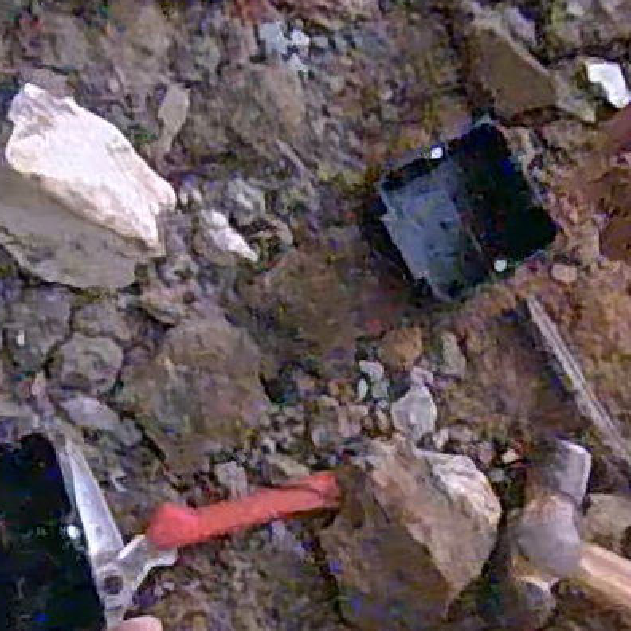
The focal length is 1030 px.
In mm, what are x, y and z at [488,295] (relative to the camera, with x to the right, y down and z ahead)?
(86, -10, 521)

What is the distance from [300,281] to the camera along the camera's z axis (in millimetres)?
505

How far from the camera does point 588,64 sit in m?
0.519

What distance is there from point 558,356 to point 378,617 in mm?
153

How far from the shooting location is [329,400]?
1.650 feet

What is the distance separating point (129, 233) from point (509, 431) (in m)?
0.209

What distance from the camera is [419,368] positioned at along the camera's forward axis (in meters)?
0.513

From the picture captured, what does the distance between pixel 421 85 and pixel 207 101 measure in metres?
0.110

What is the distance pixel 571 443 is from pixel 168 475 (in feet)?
0.634

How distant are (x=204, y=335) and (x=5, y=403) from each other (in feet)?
0.322

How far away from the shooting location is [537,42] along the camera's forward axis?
518mm

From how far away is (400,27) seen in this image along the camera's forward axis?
52.5cm

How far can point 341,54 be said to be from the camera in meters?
0.518

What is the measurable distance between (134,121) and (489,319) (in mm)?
200

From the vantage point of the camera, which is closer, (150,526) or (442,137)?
(150,526)

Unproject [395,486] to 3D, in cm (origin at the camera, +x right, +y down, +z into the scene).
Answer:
(3.6, 7.7, 47.3)

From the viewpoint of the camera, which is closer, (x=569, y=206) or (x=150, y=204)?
(x=150, y=204)

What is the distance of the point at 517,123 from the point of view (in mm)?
520

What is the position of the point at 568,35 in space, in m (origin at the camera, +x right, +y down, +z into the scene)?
(0.125, -0.139, 0.519)

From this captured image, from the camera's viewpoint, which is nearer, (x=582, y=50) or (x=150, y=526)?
(x=150, y=526)

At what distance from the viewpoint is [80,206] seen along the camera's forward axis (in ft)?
1.459
